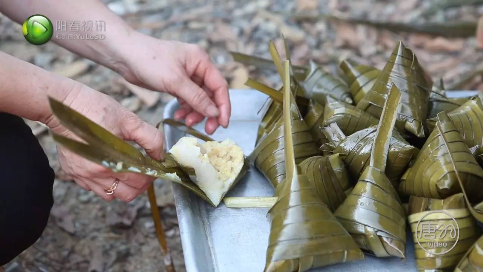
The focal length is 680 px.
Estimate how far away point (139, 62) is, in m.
0.97
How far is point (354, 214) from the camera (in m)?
0.78
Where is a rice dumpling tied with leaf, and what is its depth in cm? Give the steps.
Pixel: (377, 196)
Edge pixels: (372, 252), (392, 84)
Span in the image = √((392 − 372)² + (252 − 84)²) = 169 px
Physical span ≈ 19.6 cm
Depth = focal length × physical span / span in the image = 680 × 19.6 / 169 = 78.9 cm
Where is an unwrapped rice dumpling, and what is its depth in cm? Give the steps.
Pixel: (210, 164)
Edge pixels: (176, 144), (236, 180)
Span in the image = √((236 − 176)² + (180 − 144)²) = 70 px
Physical span ≈ 9.1 cm
Depth = focal length × physical span / span in the image = 680 × 9.1 / 70 = 88.4 cm
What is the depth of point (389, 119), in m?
0.82
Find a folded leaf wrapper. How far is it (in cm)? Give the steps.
Pixel: (115, 150)
Edge pixels: (50, 106), (215, 205)
Span in the image = √((215 − 50)² + (205 − 106)²) = 192 px
Physical span ≈ 20.9 cm
Depth = focal length × physical span / span in the image = 680 × 20.9 / 192 = 74.0 cm
